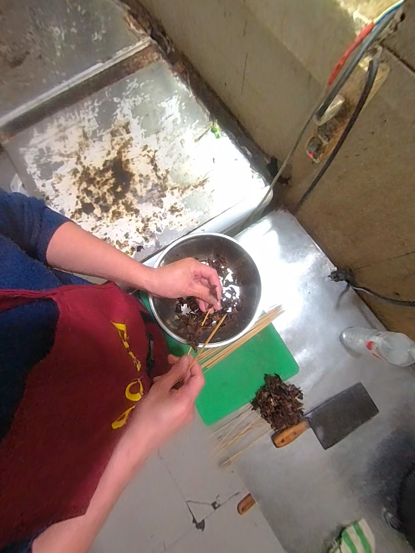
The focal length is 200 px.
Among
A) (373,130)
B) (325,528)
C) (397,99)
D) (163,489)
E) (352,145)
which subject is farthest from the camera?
(163,489)

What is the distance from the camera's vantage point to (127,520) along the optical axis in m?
1.273

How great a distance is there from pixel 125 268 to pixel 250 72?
0.637m

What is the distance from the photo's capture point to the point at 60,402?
214mm

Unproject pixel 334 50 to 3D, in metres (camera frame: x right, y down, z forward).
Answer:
(0.218, -0.388, 0.343)

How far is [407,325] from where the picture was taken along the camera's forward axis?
1.813ft

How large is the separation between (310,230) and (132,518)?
2007 millimetres

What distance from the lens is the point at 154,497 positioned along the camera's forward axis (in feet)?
4.339

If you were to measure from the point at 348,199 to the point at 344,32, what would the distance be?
0.296m

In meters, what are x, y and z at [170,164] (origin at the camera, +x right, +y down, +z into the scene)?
(-0.123, -0.373, 0.667)

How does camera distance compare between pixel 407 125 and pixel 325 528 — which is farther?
pixel 325 528

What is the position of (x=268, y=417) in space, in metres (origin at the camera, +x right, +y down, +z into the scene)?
(0.166, 0.382, 0.542)

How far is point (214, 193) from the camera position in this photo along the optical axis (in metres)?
0.638

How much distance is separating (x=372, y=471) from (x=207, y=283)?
724mm

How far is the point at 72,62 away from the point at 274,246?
1.079 meters

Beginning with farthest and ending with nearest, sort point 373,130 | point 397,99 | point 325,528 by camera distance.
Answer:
point 325,528 > point 373,130 > point 397,99

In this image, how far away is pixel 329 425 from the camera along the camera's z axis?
0.573 meters

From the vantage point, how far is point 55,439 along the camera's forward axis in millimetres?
208

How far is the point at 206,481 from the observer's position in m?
1.322

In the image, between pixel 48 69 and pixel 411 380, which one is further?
pixel 48 69

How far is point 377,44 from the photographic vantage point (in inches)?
11.46

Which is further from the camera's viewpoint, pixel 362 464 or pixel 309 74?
pixel 362 464

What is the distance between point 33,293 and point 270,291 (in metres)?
0.604
